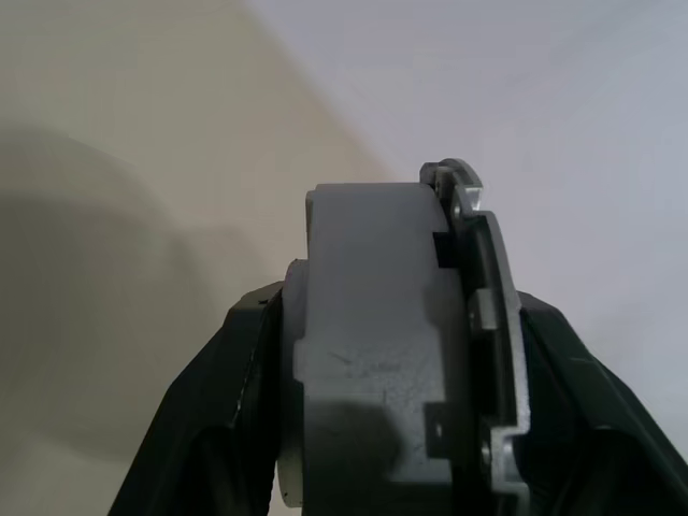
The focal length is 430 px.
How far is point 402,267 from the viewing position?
0.238ft

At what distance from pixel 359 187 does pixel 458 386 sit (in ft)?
0.154

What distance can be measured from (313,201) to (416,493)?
2.20 inches

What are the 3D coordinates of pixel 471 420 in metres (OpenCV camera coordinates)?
(0.019, 0.024, 0.062)

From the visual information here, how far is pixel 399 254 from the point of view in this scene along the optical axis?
0.074 m

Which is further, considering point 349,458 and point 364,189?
point 364,189

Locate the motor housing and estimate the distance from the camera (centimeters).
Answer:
(370, 343), 6.5 centimeters

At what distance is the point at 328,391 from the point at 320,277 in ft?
0.064

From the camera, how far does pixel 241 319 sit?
0.243ft

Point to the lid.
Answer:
[498, 324]

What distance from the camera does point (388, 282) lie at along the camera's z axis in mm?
71

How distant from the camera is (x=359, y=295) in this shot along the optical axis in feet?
0.228

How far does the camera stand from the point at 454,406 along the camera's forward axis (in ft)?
0.203

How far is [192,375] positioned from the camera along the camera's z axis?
0.209 feet

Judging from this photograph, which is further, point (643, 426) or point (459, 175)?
point (459, 175)

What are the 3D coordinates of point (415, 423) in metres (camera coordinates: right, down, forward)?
(0.010, 0.024, 0.061)

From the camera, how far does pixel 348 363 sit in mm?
64
